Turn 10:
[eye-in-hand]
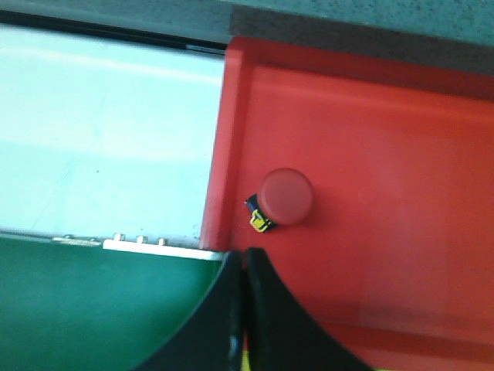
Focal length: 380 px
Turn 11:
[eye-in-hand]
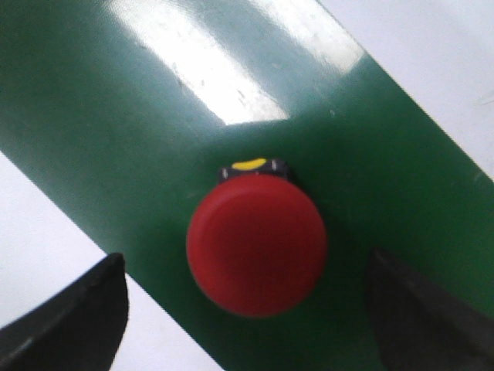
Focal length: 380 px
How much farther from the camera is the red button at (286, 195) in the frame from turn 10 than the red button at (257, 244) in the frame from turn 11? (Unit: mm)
140 millimeters
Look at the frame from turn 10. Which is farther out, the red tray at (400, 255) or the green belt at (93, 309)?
the red tray
